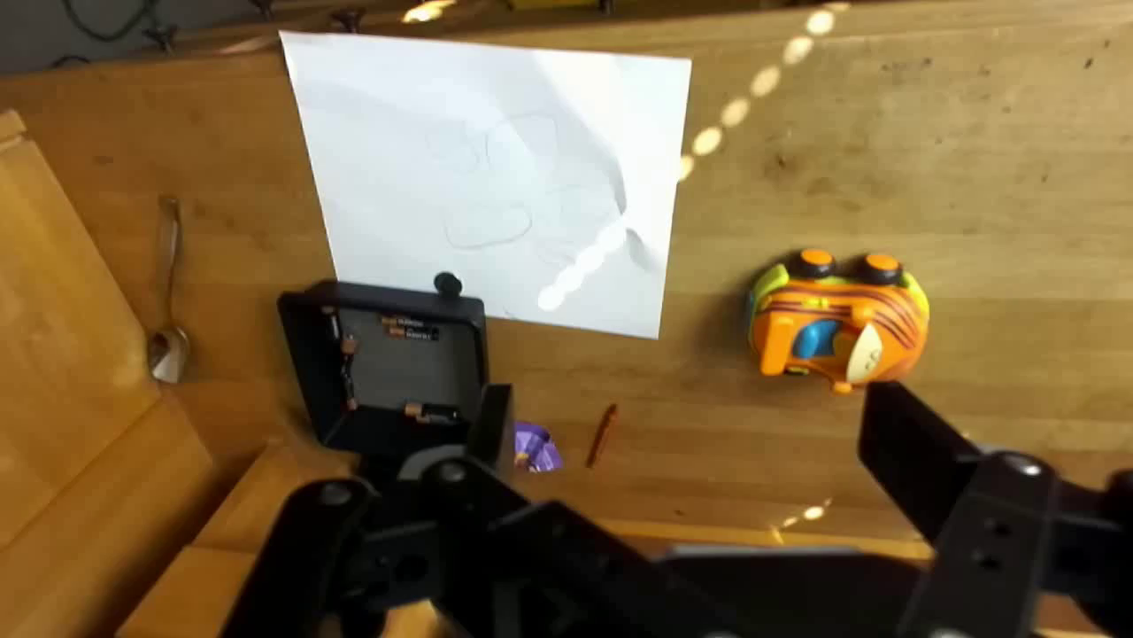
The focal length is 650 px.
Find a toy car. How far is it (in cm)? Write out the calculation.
Position in the image: (839, 326)
Edge pixels: (832, 388), (841, 275)
Size in pixels = √((841 - 832)² + (388 - 275)²) = 113 px
Real size ≈ 8.1 cm
Depth = focal length · real size / size in pixels = 650 · 8.1 / 113 = 46.6 cm
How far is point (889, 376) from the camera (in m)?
0.455
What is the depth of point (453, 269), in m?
0.536
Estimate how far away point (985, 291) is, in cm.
46.4
